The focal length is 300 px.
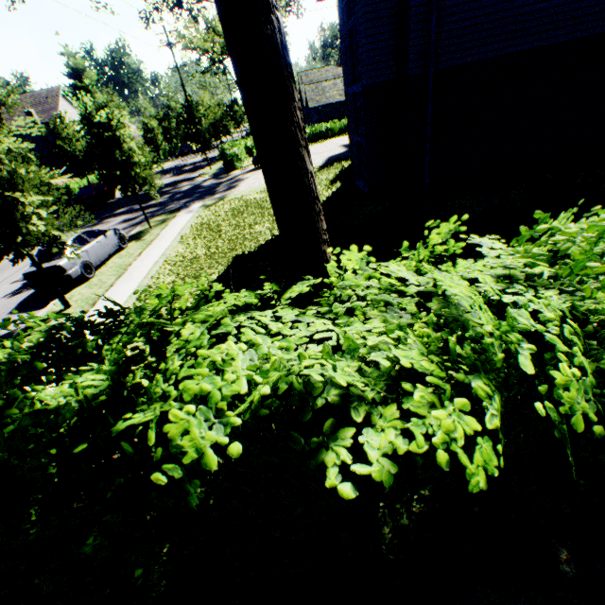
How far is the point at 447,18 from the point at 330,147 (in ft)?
54.1

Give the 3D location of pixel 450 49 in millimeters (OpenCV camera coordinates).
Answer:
(4283, -7321, 8758)

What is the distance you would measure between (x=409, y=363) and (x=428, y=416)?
0.43 metres

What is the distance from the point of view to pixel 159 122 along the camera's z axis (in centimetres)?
4850

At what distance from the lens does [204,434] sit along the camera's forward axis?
163 cm

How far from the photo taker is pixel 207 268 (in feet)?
36.0

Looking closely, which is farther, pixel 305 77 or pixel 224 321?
pixel 305 77

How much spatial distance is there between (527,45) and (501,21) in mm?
1128

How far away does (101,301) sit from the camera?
10.5 metres

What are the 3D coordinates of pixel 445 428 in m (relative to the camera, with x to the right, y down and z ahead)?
(0.74, 0.65, 1.56)

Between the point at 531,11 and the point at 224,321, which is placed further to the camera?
the point at 531,11

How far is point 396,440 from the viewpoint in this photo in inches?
64.5

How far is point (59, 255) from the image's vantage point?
11.5 m

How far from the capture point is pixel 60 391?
7.48 ft

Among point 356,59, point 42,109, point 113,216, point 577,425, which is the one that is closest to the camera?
point 577,425

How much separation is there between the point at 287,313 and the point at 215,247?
1119 centimetres

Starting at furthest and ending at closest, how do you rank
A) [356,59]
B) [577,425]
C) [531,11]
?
[356,59], [531,11], [577,425]

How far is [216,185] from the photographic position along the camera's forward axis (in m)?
24.6

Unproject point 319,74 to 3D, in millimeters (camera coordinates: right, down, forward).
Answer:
(2658, -34692, 45969)

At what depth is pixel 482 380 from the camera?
179 cm

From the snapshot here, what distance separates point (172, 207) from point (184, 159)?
33.8 m

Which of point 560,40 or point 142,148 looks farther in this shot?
point 142,148

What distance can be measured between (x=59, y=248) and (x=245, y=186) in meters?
13.3
